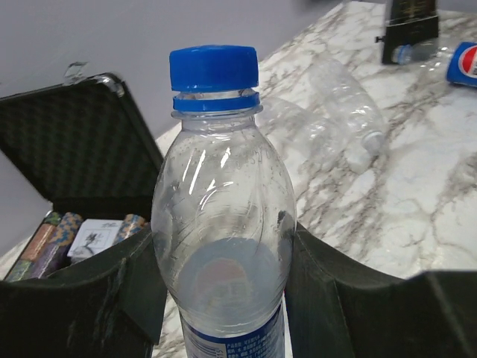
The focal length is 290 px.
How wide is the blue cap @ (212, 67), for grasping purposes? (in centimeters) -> Approx. 1.3 centimeters.
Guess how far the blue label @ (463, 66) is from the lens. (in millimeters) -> Approx. 421 millimeters.
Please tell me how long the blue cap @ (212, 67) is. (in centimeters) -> Approx. 2.8 centimeters.
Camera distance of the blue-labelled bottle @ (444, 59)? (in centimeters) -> Approx. 45.0 centimeters.
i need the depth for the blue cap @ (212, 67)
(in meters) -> Approx. 0.086 meters.
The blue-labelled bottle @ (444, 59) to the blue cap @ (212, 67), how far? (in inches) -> Approx. 20.3 inches.
